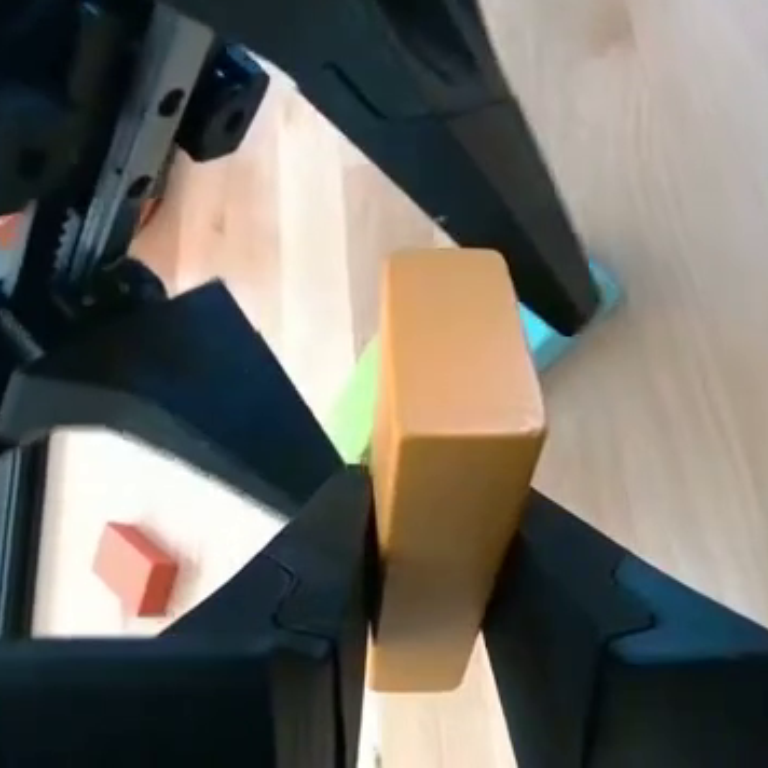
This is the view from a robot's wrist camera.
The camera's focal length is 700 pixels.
[request] Find the true width of the orange block at (x=134, y=566). (Unit: mm) A rough figure will do. Don't use digits.
[reply] Thirty-five millimetres
[request] Tell me how far into the scene the orange block at (x=134, y=566) sits, measured from the camera. (Unit: mm) A rough figure will do. Don't use digits.
[reply] Three hundred sixty-one millimetres
